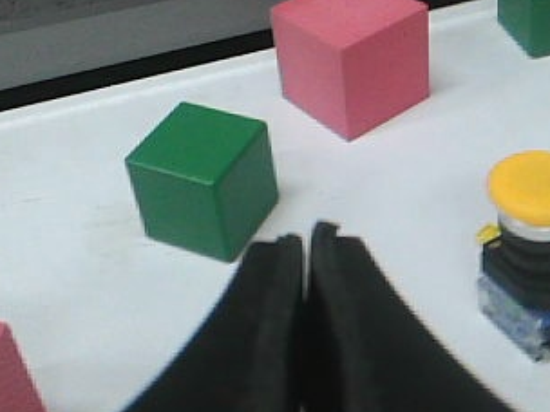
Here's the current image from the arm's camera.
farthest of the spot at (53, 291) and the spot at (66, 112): The spot at (66, 112)
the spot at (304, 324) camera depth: 0.110 meters
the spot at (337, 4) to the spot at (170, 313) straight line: 0.183 meters
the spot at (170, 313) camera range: 0.396 meters
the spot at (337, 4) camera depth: 0.462 meters
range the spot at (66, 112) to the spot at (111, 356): 0.186 meters
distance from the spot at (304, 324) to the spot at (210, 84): 0.425 meters
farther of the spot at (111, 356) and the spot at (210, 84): The spot at (210, 84)
